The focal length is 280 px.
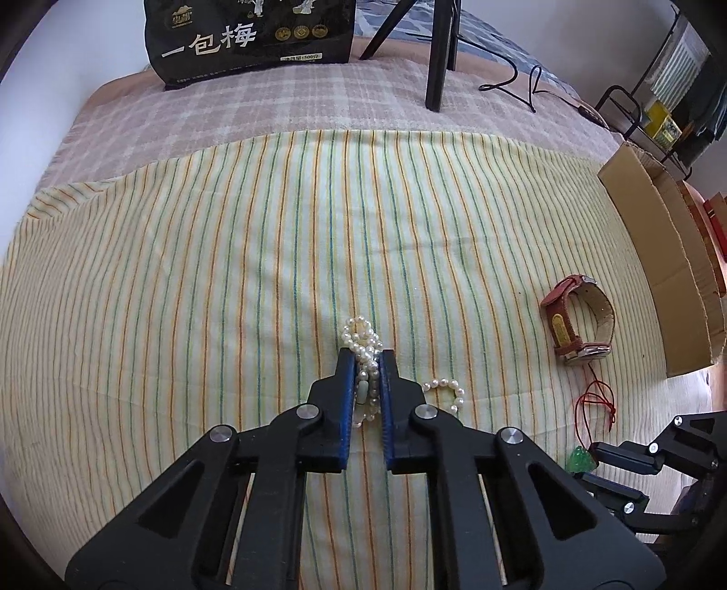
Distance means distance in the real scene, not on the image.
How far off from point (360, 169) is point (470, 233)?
0.263 ft

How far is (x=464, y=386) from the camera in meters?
0.125

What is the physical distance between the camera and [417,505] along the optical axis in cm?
10.0

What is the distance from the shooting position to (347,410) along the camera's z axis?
80 millimetres

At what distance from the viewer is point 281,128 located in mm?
179

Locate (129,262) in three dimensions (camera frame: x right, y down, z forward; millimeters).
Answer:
(-142, -15, 124)

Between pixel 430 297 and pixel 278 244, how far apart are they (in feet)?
0.275

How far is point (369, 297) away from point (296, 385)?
54 millimetres

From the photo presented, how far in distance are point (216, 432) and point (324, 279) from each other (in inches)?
3.55

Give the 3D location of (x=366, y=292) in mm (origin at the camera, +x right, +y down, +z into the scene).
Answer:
(1, 3, 138)

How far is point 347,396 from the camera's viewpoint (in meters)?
0.085

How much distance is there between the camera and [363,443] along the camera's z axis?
0.110m

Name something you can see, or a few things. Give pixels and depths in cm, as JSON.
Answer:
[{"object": "striped cloth", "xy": [205, 272], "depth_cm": 13.0}, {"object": "red-strapped watch", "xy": [577, 322], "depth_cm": 14.7}]

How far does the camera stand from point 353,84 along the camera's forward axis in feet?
0.723

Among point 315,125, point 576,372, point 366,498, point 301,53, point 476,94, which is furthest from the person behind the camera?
point 476,94

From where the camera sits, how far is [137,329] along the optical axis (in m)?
0.112

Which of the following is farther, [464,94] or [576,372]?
[464,94]

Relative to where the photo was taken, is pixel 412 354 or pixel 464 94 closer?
pixel 412 354
